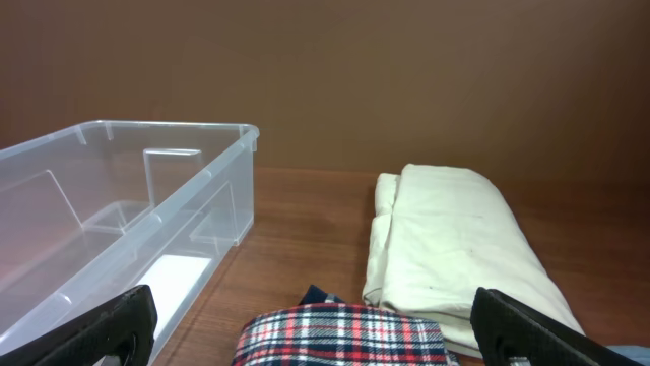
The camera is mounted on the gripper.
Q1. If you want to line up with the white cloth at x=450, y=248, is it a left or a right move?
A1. right

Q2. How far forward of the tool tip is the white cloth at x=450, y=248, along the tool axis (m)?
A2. 0.218

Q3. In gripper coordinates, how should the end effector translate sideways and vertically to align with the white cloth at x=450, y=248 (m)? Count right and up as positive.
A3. 0.135, -0.138

